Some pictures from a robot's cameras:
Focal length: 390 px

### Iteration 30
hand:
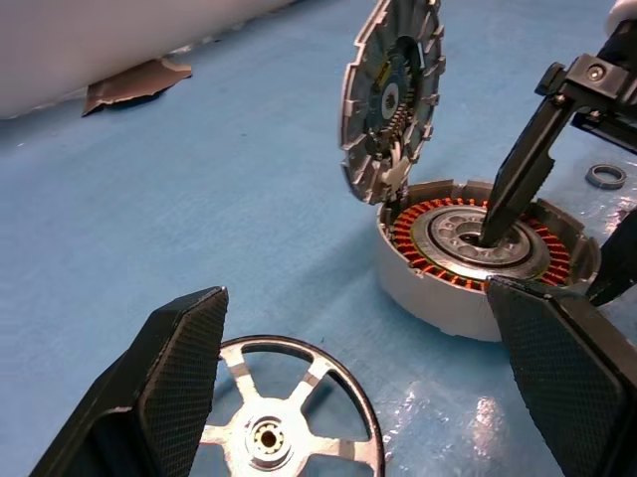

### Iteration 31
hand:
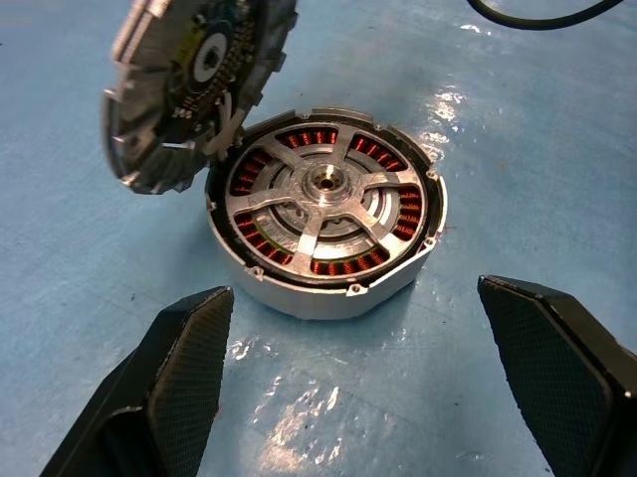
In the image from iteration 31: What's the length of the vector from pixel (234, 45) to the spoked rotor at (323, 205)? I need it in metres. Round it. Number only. 0.06

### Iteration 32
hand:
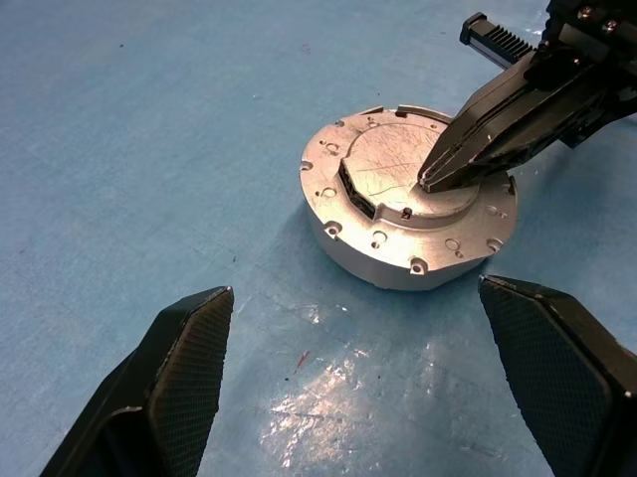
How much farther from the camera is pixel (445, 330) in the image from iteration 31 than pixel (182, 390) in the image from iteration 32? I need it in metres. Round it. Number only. 0.09
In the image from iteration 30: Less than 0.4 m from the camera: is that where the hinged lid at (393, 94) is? Yes.
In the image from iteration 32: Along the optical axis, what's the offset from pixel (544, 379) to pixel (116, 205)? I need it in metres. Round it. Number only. 0.13
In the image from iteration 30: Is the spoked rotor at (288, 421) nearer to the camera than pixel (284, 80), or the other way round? spoked rotor at (288, 421)
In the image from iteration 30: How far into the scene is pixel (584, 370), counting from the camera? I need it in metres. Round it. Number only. 0.07
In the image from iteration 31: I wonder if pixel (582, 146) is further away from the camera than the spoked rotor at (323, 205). Yes.
